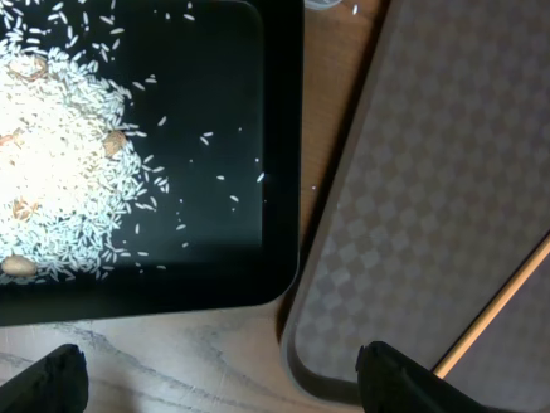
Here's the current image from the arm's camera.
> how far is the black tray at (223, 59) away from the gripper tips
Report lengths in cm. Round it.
20
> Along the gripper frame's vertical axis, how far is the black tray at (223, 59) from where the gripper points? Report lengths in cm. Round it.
up: 5
